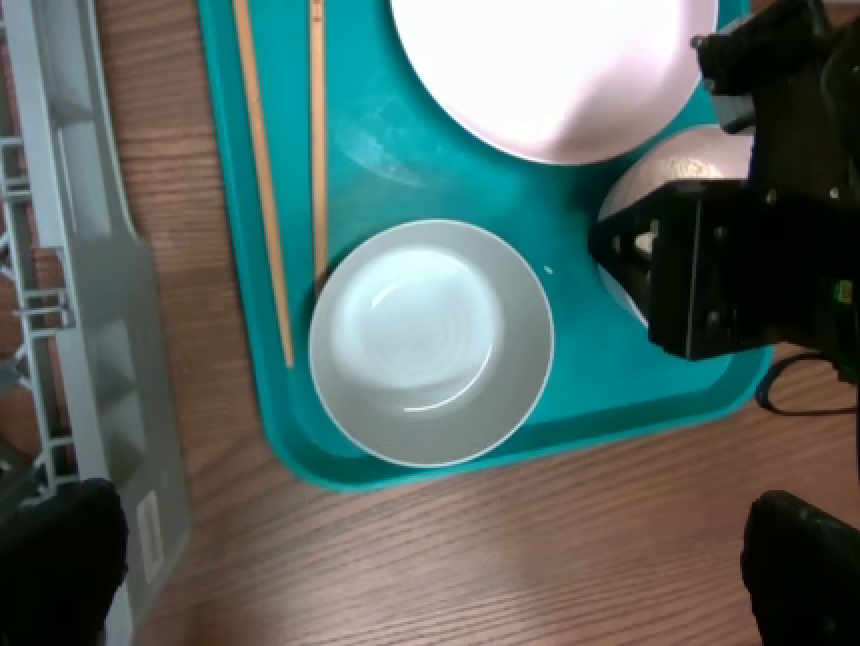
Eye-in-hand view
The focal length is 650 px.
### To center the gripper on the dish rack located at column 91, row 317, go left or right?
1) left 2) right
1

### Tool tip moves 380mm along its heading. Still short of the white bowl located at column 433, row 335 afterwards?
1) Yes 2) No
2

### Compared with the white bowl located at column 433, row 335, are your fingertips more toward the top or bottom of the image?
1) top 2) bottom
2

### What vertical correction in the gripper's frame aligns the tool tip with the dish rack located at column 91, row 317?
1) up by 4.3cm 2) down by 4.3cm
2

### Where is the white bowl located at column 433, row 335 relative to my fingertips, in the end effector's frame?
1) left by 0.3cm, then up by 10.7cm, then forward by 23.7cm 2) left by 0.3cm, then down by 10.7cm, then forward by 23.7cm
2

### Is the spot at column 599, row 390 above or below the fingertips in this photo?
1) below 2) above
2

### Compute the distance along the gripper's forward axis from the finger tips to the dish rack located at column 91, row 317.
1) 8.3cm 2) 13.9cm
2

